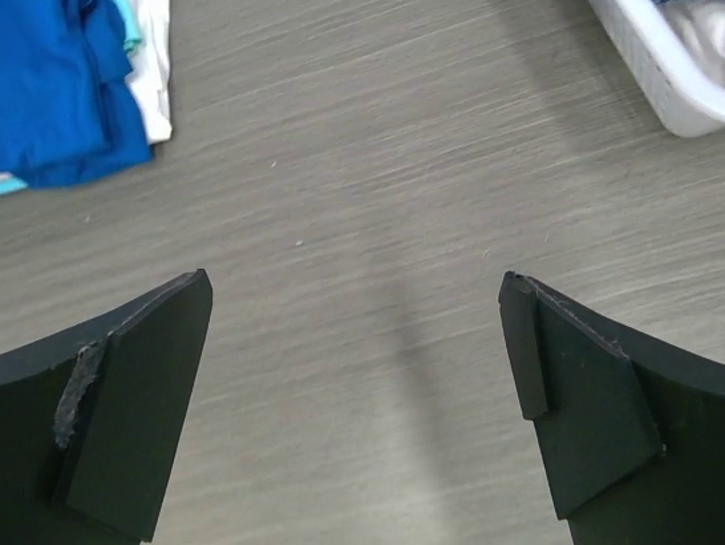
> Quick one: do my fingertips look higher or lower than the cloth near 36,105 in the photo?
lower
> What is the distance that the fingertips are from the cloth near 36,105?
approx 311 mm
